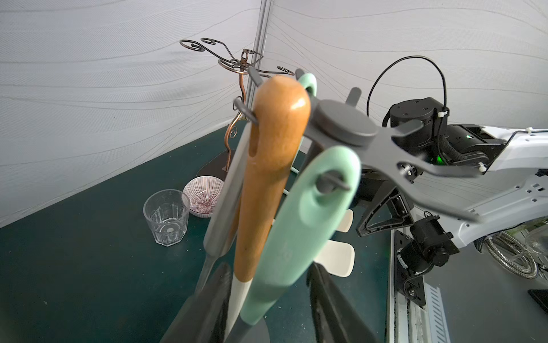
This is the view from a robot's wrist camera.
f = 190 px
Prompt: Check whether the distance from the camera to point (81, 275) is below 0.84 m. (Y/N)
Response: Y.

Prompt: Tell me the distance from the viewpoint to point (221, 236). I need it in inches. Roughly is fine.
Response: About 5 in from the camera.

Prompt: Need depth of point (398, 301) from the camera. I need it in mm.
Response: Around 451 mm.

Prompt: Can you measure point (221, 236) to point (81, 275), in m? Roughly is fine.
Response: Approximately 0.39 m.

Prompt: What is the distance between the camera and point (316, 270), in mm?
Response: 88 mm from the camera.

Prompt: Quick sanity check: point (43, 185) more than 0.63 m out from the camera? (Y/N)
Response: N.

